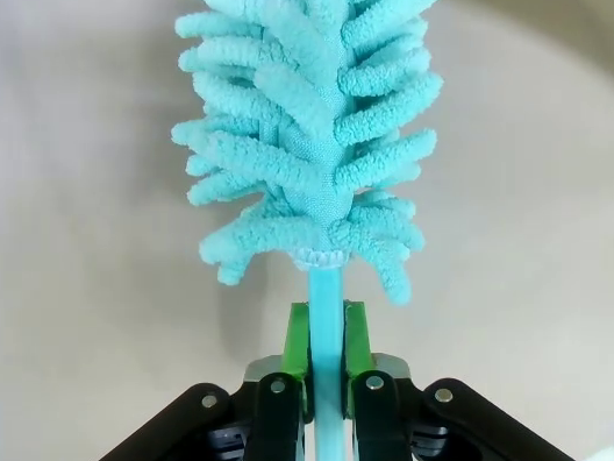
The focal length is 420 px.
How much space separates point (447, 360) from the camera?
0.819ft

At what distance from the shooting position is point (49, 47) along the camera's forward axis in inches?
5.64

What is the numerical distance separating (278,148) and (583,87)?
237mm

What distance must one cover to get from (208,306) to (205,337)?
16 millimetres

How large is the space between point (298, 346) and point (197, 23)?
98 mm

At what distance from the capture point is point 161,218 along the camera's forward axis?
178 mm

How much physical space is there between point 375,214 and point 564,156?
0.645ft

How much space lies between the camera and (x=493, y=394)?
0.276m

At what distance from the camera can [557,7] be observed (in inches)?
8.00

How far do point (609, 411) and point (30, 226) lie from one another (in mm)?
570

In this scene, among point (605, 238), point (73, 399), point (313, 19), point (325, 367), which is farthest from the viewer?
point (605, 238)

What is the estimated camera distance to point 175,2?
153 millimetres

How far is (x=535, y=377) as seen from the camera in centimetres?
28.9

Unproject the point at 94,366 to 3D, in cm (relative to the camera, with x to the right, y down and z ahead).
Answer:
(-10.7, 6.7, 18.5)

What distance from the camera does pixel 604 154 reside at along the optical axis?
9.74 inches

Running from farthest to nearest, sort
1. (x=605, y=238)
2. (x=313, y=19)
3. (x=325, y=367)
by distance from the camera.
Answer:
1. (x=605, y=238)
2. (x=325, y=367)
3. (x=313, y=19)

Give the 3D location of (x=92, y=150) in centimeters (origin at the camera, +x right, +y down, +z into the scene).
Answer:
(-9.2, -3.4, 16.2)

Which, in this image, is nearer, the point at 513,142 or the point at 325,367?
the point at 325,367

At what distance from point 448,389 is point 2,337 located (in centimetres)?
20.0

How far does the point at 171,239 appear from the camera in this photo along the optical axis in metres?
0.181

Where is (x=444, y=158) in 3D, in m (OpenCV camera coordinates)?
(0.071, -0.038, 0.208)

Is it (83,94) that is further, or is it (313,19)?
(83,94)
